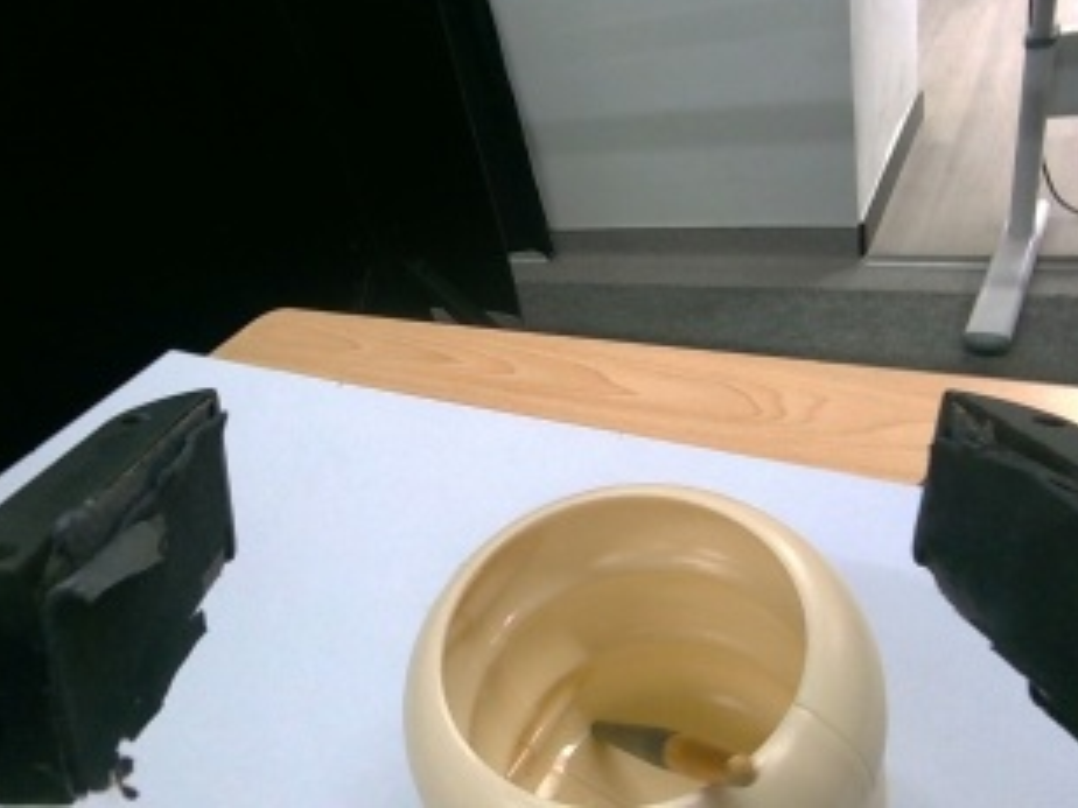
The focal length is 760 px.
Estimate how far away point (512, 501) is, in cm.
35.2
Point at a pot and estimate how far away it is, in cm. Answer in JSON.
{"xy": [652, 666], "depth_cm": 22.4}
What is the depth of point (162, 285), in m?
1.298
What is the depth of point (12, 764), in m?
0.064
